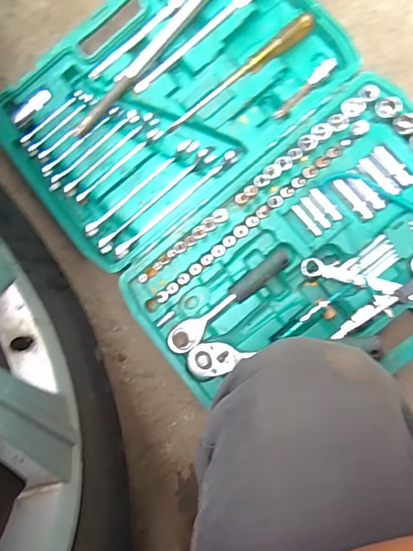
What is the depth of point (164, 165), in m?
0.590
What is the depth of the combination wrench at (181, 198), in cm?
58.4
